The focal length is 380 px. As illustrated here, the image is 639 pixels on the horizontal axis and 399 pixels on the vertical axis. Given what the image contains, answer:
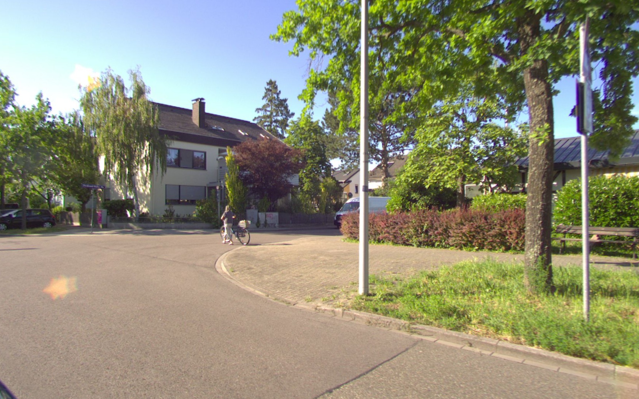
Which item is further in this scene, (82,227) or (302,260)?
(82,227)

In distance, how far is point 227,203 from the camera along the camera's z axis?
2698 cm

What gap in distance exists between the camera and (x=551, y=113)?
5.94 m

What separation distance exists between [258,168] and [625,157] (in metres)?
21.6

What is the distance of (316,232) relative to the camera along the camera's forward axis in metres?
27.1

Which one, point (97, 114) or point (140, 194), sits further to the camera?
point (140, 194)

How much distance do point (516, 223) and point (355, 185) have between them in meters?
64.5

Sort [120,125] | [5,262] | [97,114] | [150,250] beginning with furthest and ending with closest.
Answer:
[97,114] → [120,125] → [150,250] → [5,262]

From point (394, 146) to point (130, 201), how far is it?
24519 millimetres

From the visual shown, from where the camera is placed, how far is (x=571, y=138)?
20047mm

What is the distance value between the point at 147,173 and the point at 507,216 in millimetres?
19927

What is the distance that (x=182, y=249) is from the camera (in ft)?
46.6

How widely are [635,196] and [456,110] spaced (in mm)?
6629

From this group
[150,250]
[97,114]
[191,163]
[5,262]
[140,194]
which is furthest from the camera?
[191,163]

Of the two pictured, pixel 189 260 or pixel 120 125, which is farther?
pixel 120 125

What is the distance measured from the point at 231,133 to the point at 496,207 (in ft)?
87.8

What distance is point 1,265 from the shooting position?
973cm

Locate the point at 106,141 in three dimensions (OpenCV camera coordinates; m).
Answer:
(-12.45, -3.28, 21.73)

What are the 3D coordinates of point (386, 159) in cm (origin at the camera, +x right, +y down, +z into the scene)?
(673, -388, 3893)

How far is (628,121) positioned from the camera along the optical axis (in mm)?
7063

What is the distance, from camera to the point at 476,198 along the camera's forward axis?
49.3 feet

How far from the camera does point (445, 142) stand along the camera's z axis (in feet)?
59.1

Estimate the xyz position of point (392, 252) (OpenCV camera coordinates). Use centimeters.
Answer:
(229, 163, 1227)
